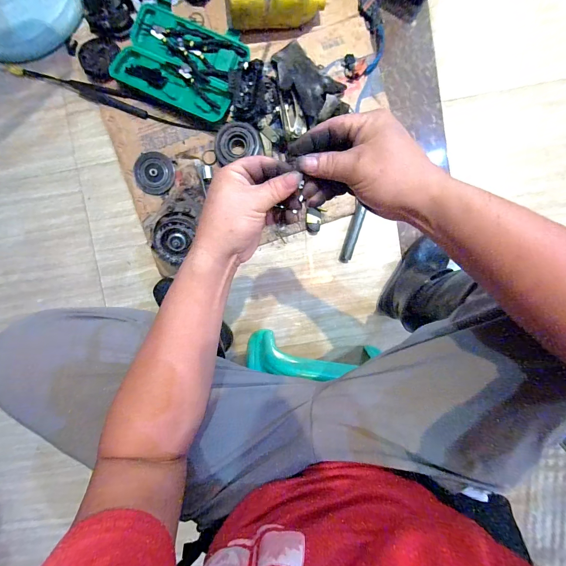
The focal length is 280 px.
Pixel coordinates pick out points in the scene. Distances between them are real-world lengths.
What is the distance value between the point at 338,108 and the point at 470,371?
2.007 feet

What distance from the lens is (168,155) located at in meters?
0.715

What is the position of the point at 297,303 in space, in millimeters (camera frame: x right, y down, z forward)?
(35, 53, 756)

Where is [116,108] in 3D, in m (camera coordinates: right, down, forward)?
(-0.438, -0.458, 0.716)

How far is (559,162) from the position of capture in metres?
0.755

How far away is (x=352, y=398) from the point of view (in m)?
0.388

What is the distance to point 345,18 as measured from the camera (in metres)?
0.699

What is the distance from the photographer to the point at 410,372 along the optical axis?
0.375m

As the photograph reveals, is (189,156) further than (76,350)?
Yes

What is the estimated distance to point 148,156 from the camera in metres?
0.709

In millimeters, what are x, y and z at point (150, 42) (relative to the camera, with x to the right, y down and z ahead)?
(-334, -602, 683)

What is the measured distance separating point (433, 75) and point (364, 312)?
61.8 centimetres

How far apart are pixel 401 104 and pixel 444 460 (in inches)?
30.38

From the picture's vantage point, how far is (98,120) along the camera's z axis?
725 mm

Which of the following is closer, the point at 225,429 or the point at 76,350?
the point at 76,350

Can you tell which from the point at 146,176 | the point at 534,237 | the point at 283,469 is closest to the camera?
the point at 534,237

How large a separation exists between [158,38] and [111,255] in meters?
0.561

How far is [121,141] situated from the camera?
717 mm

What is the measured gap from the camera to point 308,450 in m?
0.357

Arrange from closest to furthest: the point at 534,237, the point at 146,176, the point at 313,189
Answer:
1. the point at 534,237
2. the point at 313,189
3. the point at 146,176

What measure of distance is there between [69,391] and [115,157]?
0.670 metres

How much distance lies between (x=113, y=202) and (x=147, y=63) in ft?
1.159

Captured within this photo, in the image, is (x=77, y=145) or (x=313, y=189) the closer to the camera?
(x=313, y=189)
